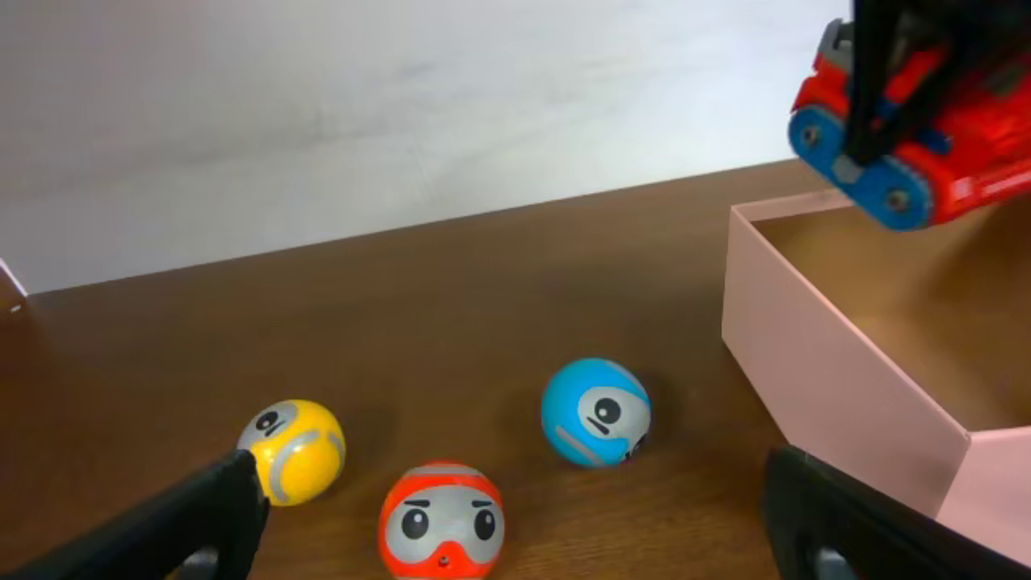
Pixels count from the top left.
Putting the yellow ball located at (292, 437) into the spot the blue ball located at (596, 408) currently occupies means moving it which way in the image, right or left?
right
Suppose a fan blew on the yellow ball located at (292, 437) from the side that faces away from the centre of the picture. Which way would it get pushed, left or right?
right
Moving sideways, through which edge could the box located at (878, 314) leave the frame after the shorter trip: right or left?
right
